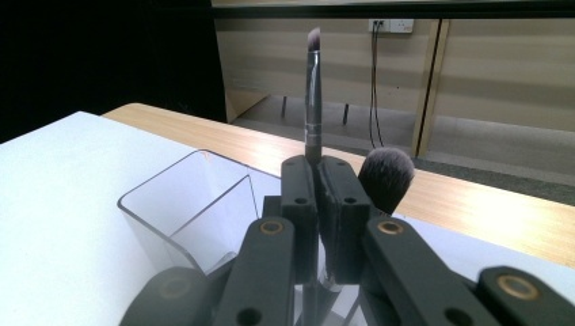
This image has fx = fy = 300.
### If you measured straight from point (x=520, y=33) to point (x=323, y=299) with a ruler, what would you get?
A) 127.0 centimetres
B) 238.7 centimetres
A

### If you measured straight from point (x=94, y=74) to point (x=128, y=186) with a ruler, what would you get?
A) 45.1 centimetres
B) 73.1 centimetres
B

### If you measured straight from point (x=208, y=117) to point (x=27, y=35) with a ruler, what would you get?
A) 22.7 centimetres
B) 13.0 centimetres
C) 69.2 centimetres
D) 39.7 centimetres
C

### Tell me the distance from the camera to point (x=136, y=264).
A) 52.2 centimetres
B) 11.5 centimetres
C) 111.4 centimetres
D) 24.5 centimetres
D

### Please report the distance between the lens and point (x=323, y=299).
A) 4.4 centimetres
B) 9.4 centimetres
C) 20.2 centimetres
D) 2.0 centimetres
B

### From this vantage point, how far off is point (x=128, y=186)?
A) 21.1 centimetres
B) 33.6 centimetres
B

